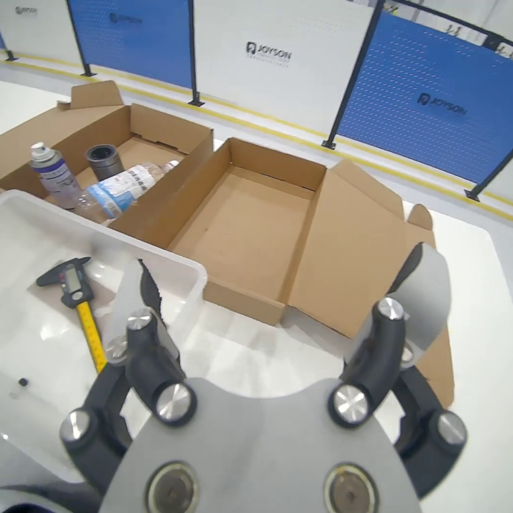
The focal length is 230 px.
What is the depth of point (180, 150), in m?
0.52
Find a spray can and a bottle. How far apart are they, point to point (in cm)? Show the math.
Spray can: pixel (59, 180), depth ≈ 34.1 cm
Bottle: pixel (102, 202), depth ≈ 33.8 cm
Difference across the image ≈ 8.4 cm
Depth difference = 34.1 − 33.8 = 0.3 cm
Total distance = √(difference across the image² + depth difference²) = √(8.4² + 0.3²) = 8.4 cm
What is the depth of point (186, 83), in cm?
240.7
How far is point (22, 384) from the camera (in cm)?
23.6
